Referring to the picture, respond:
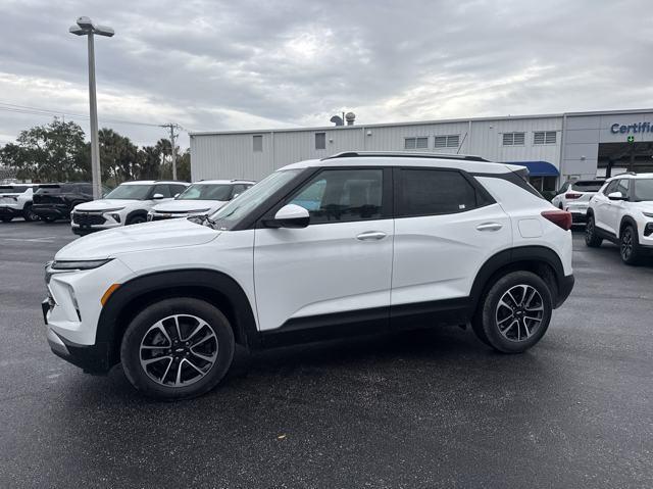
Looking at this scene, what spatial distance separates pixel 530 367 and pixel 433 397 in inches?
43.9

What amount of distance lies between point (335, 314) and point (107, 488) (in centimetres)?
186

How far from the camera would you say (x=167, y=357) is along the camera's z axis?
130 inches

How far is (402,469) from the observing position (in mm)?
2594

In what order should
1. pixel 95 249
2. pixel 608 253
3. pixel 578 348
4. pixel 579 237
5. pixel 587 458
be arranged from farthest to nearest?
pixel 579 237 > pixel 608 253 > pixel 578 348 > pixel 95 249 > pixel 587 458

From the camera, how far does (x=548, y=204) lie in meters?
4.40

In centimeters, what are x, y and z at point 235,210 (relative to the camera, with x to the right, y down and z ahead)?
(-75, -28, 380)

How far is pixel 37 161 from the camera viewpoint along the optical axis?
4516 centimetres

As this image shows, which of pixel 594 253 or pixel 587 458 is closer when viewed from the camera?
pixel 587 458

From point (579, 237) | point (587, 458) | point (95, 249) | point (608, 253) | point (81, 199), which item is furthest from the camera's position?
point (81, 199)

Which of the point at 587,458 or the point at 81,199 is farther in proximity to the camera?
the point at 81,199

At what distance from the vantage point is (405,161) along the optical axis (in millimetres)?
3971

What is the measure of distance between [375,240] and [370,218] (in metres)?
0.18

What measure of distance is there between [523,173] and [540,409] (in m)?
2.22

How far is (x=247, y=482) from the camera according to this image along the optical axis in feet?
8.20

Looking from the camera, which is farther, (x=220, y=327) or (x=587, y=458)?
(x=220, y=327)

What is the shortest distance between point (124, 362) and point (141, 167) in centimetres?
6410

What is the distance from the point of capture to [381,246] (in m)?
3.69

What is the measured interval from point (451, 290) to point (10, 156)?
172 ft

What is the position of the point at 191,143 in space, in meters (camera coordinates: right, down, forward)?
(-9.17, -6.85, 31.33)

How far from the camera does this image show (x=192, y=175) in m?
31.5

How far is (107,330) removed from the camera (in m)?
3.14

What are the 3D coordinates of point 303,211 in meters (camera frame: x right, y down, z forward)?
(-0.16, -0.23, 3.30)
